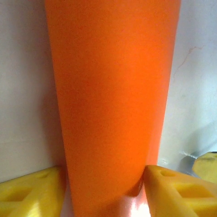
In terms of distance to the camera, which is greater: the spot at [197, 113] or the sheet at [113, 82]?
spot at [197, 113]
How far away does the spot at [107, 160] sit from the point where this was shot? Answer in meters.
0.075
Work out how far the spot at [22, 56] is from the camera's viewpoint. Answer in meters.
0.065
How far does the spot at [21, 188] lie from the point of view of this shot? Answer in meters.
0.070
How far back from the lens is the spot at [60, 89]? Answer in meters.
0.067
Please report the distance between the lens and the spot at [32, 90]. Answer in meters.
0.071
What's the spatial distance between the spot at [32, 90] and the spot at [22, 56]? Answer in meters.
0.013
